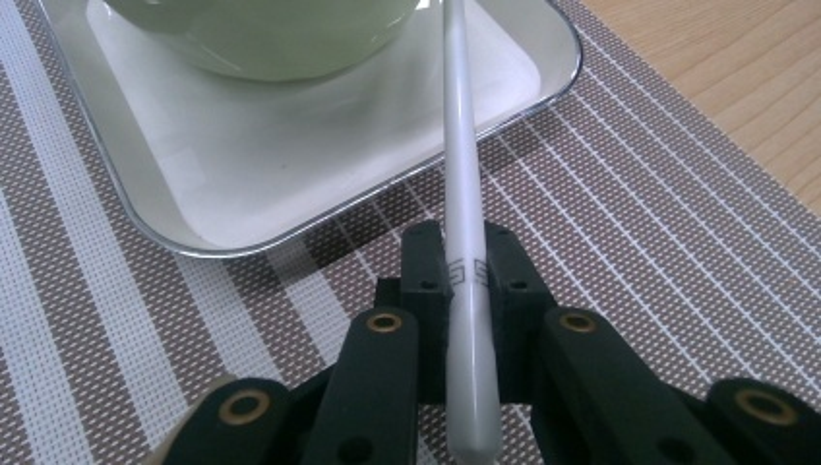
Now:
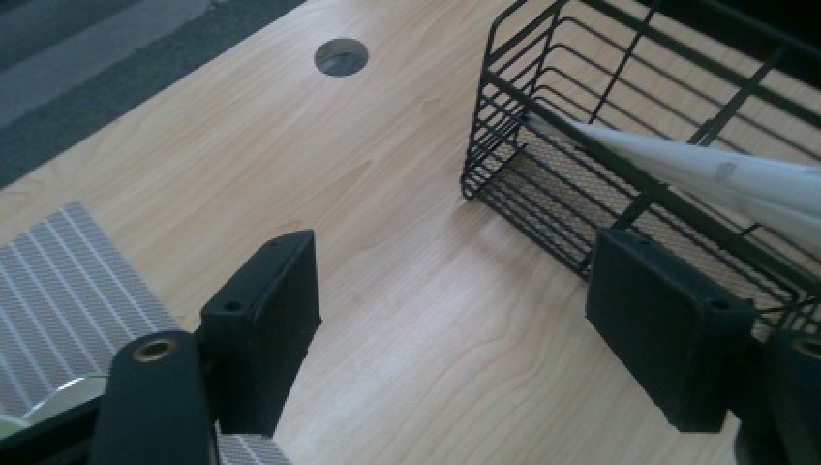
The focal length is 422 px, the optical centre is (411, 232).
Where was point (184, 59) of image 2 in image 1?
out of view
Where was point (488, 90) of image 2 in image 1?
out of view
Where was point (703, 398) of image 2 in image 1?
on the gripper
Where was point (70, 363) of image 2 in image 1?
out of view
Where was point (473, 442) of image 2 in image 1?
out of view
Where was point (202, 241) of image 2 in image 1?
out of view
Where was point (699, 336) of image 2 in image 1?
on the gripper
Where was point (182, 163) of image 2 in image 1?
out of view
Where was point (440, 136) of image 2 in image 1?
out of view
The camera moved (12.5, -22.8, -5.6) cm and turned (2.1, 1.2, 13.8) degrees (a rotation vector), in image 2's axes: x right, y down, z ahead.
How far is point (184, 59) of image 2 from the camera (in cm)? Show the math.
Match in image 1: out of view, so can't triangulate
Estimated depth ≈ 122.3 cm
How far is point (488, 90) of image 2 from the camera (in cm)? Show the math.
Match in image 1: out of view, so can't triangulate
Estimated depth ≈ 36.7 cm
